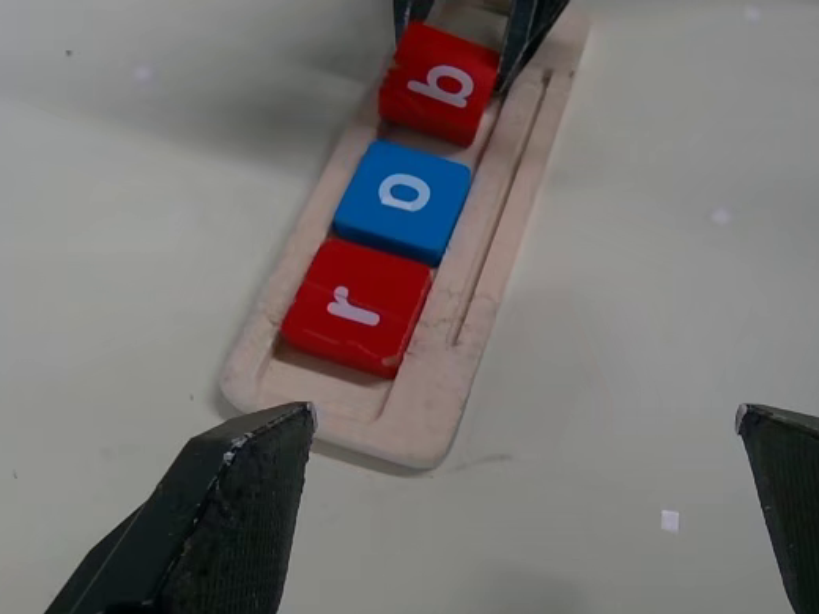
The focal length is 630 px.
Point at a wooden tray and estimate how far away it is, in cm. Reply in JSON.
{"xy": [402, 421], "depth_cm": 15.1}
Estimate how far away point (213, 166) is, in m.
0.18
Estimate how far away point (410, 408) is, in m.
0.15
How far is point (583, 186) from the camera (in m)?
0.19
